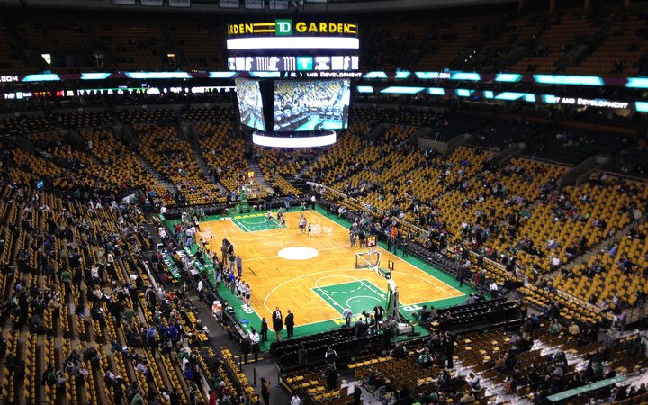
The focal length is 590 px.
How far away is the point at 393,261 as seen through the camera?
3155 cm

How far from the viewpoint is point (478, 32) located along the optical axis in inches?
1906

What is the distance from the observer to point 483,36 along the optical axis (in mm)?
47438

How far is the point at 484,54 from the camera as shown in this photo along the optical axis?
1764 inches

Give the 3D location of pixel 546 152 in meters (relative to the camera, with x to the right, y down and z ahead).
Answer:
(14.23, -3.19, 37.97)

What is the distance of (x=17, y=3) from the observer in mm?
45875

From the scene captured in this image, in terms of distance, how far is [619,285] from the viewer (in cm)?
2488

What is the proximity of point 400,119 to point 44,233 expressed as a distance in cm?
3271

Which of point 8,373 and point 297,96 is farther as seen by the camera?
point 297,96

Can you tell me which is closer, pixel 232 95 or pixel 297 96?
pixel 297 96

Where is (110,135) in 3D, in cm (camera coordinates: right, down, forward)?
(-1721, -540, 4784)

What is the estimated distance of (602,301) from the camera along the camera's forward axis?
24094 millimetres

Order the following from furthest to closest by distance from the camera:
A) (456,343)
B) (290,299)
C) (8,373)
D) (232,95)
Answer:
(232,95)
(290,299)
(456,343)
(8,373)

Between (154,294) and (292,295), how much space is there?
6.52 m

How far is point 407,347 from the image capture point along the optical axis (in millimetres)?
21344

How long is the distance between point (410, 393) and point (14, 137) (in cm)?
3577

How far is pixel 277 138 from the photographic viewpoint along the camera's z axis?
3120 centimetres

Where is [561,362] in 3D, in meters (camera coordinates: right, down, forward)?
(7.56, 5.10, 18.95)

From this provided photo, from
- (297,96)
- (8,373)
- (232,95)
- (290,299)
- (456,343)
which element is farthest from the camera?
(232,95)

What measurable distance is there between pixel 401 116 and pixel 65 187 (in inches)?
1091

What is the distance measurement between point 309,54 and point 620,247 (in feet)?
56.9

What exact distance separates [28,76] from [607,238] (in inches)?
1593

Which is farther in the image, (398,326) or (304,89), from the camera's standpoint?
(304,89)
